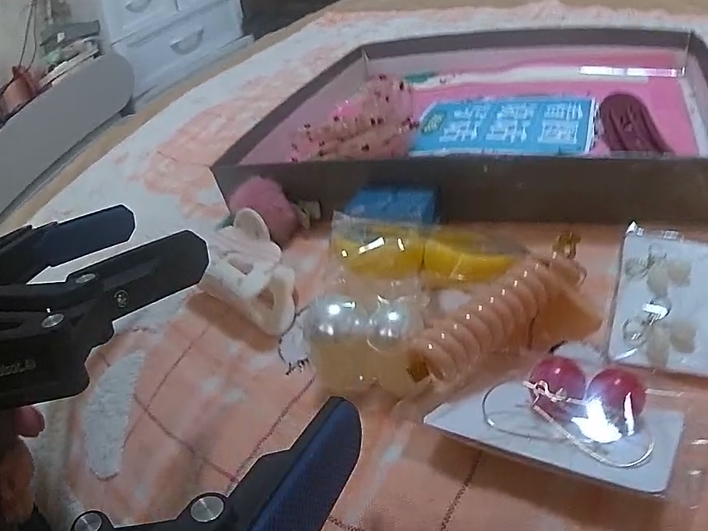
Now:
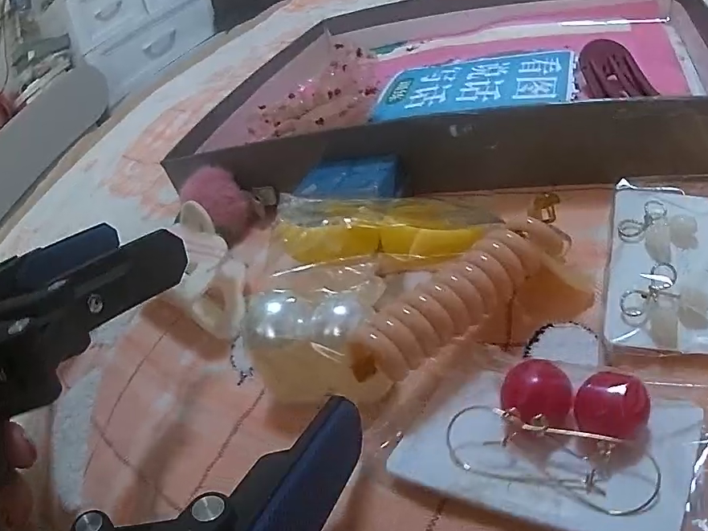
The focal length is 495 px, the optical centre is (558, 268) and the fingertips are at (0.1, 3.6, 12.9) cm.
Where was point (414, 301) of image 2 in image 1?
[461, 318]
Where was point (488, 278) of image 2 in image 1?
[519, 300]
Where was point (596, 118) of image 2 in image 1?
[612, 169]
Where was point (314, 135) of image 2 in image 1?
[360, 160]
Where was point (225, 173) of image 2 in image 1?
[274, 185]
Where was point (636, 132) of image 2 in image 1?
[646, 183]
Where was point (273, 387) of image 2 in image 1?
[324, 377]
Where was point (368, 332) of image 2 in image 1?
[426, 343]
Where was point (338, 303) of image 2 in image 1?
[391, 310]
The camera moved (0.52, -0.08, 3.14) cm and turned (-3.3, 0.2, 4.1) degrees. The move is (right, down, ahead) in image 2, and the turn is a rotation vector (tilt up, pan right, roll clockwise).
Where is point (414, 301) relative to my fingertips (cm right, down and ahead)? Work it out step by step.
Same point in image 1: (461, 318)
Lens distortion: small
Without the rotation = (461, 318) rotated by (3.3, -0.2, -4.1) degrees = (462, 296)
Disparity in x = 462 - 414 = 48 px
Pixels from centre = 462 - 558 = -96 px
Depth = (focal length * move right - pixels from centre * move ahead) / disparity = (495 * 0.52 - (-96) * 3.14) / 48 = (257.4 - (-301.44)) / 48 = 558.84 / 48 = 11.6 cm
Right of the camera = (x - centre x) * depth / focal length = (414 - 558) * 11.6 / 495 = -3.4 cm
Down from the camera = (y - centre y) * depth / focal length = (301 - 268) * 11.6 / 495 = 0.8 cm
From the fingertips = (right, down, depth) - fingertips = (-3.4, 0.8, 11.6) - (0.1, 3.6, 12.9) = (-3.5, -2.8, -1.3) cm
Between the fingers? no
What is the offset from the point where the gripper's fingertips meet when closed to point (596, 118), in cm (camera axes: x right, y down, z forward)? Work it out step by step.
Same point in image 1: (612, 169)
Lens distortion: too large to triangulate
Depth by eye ≈ 18.1 cm
Right of the camera ≈ 1.5 cm
Down from the camera ≈ -5.7 cm
From the fingertips = (right, down, depth) - fingertips = (1.5, -5.7, 18.1) - (0.1, 3.6, 12.9) = (1.4, -9.3, 5.2) cm
Between the fingers? no
